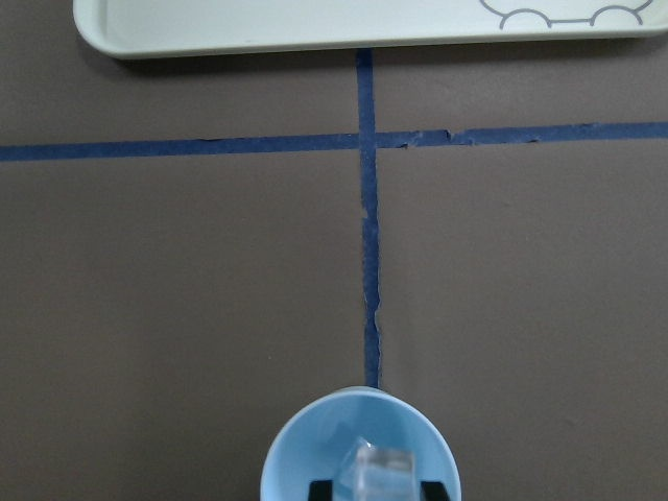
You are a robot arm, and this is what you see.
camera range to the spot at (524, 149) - 28 centimetres.
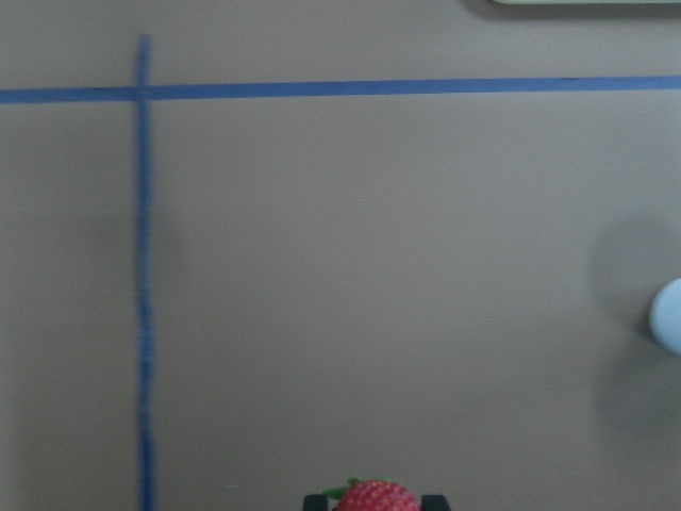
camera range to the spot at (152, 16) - 34 centimetres.
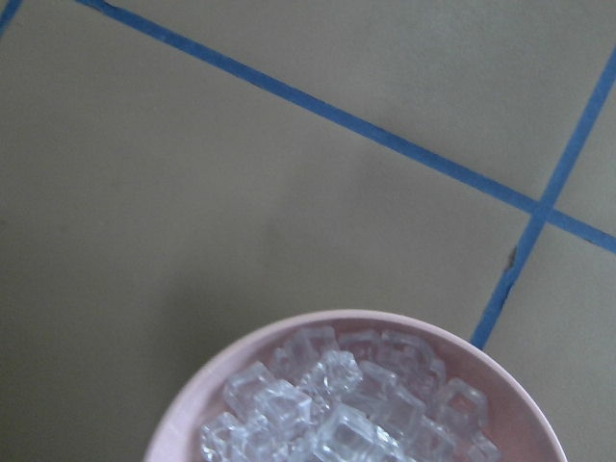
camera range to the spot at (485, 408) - 25 centimetres.
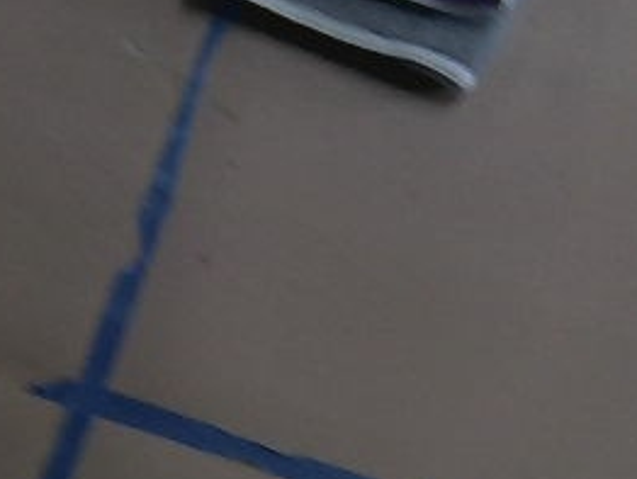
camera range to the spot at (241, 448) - 37 centimetres.
